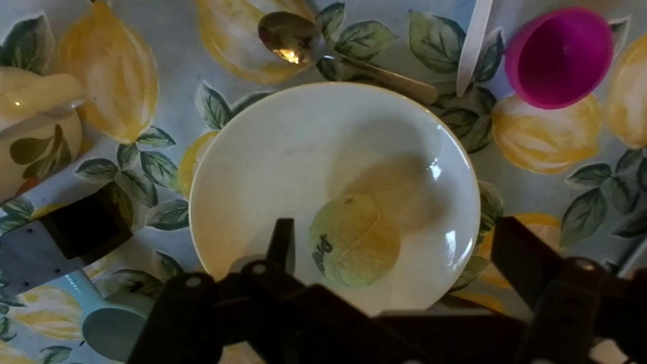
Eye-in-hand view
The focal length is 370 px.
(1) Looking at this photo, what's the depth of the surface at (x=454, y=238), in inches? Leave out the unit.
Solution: 11.3
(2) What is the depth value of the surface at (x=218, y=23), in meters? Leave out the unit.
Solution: 0.246
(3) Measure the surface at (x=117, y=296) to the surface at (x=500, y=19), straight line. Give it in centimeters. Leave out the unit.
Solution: 36.7
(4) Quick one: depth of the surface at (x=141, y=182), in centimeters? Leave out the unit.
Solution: 29.6
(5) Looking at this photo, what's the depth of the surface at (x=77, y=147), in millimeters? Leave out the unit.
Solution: 276
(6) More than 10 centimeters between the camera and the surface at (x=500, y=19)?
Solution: yes
